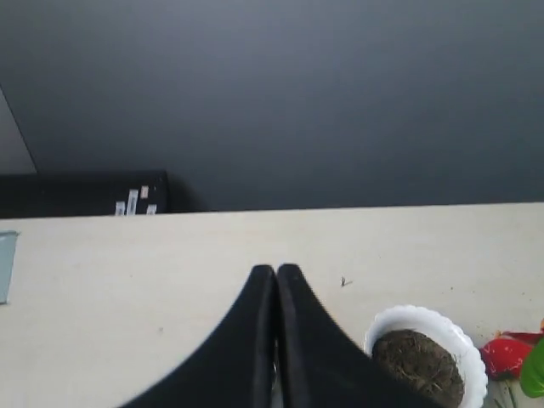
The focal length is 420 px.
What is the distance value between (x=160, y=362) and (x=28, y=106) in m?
0.69

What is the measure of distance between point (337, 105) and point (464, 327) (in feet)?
1.82

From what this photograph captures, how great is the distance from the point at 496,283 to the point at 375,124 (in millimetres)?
492

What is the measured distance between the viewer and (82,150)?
100.8cm

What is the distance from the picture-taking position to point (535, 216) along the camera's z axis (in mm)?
748

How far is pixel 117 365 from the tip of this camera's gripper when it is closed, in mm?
464

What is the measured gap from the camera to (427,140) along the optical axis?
42.02 inches

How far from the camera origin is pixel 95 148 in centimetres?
100.5

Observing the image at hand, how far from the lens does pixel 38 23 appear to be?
783 mm

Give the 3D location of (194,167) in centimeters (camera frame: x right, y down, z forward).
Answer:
(-19.4, -4.7, 106.2)

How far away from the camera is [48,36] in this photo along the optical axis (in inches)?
31.56

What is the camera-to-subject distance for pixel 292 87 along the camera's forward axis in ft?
3.02

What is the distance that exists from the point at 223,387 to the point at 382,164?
43.15 inches

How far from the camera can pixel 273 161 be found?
42.03 inches

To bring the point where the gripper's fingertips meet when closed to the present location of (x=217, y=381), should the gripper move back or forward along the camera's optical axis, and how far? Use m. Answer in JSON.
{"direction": "back", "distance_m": 0.056}

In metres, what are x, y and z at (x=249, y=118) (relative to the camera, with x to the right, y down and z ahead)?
(-0.049, -0.155, 0.968)

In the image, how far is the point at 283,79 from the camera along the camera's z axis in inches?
35.67

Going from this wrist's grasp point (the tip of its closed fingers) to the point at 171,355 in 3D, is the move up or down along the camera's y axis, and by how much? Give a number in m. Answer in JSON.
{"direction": "down", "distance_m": 0.177}

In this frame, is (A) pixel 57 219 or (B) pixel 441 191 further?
(B) pixel 441 191

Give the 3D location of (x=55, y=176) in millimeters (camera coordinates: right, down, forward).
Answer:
(-510, -21, 1001)

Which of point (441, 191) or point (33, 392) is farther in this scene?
point (441, 191)

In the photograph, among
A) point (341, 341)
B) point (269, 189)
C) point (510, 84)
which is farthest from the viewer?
point (269, 189)

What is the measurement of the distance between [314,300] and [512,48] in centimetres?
100.3

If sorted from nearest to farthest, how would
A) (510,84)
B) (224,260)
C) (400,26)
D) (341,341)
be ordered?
(341,341), (224,260), (400,26), (510,84)

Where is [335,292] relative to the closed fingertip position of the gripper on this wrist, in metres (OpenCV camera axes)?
(0.091, 0.122, 0.479)

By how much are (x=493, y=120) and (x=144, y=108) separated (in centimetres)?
83.2
